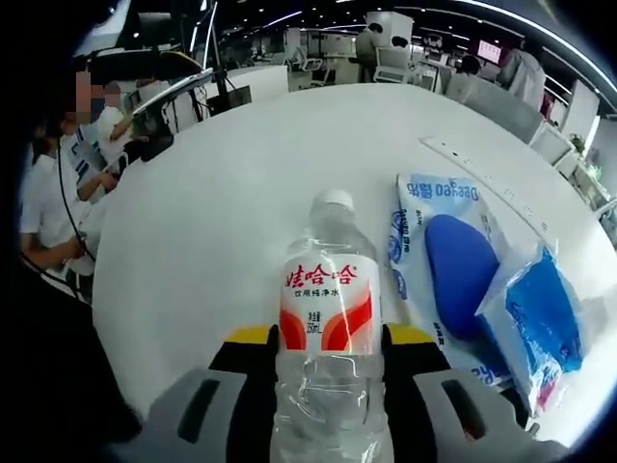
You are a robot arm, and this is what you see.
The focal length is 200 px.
Question: What is the depth separation between the white-and-blue pack located at x=449, y=265 and the spot at pixel x=191, y=185, the farther of the two? Answer in cm. Just the number.
Answer: 9.8

Question: What is the depth separation between the table located at x=222, y=193 and the spot at pixel x=415, y=136, the farther of the two? Answer in cm. Just the number.
Answer: 9.5

Question: What is the depth separation between the spot at pixel x=369, y=358 and the white strip located at x=482, y=178, the farther of the two? Answer in cm. Just the number.
Answer: 17.3

